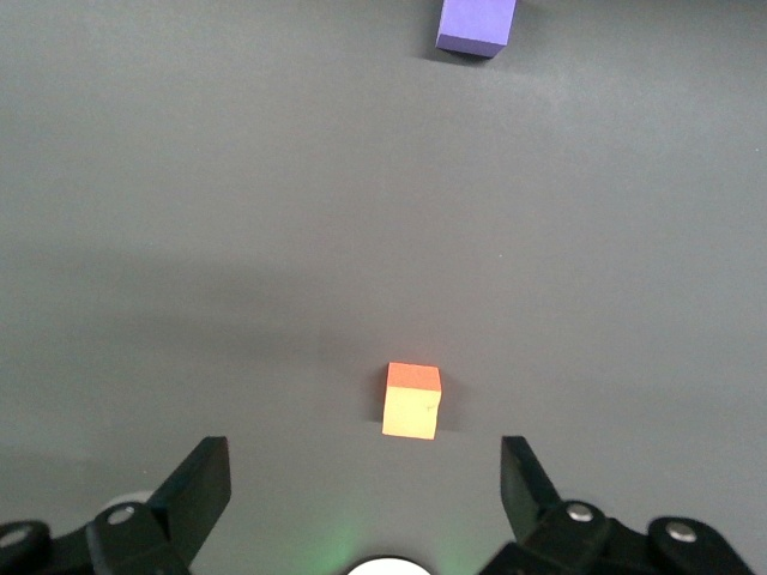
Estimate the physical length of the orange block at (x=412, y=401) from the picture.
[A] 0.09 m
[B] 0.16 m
A
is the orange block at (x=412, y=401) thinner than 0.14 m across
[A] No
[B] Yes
B
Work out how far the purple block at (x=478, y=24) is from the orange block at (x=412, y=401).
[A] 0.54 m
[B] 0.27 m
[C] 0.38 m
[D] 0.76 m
C
